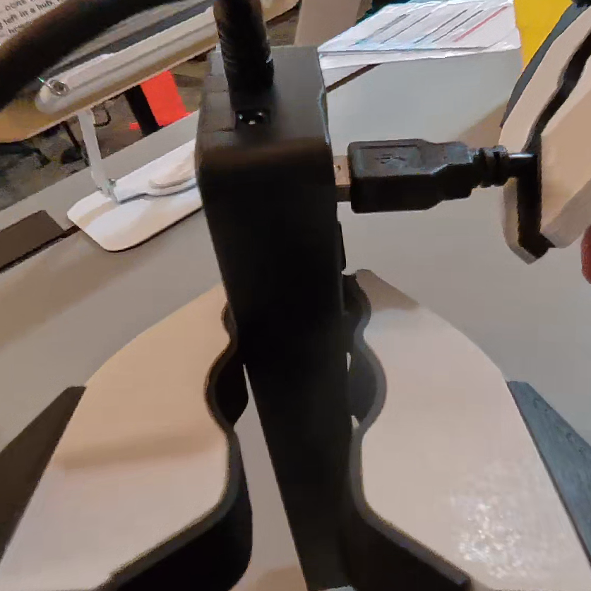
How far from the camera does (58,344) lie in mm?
415

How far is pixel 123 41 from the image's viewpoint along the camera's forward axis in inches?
17.32

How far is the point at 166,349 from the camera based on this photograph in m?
0.10

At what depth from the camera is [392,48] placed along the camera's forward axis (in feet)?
2.42

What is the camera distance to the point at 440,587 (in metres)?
0.06

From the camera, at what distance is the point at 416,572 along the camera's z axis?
0.07 m
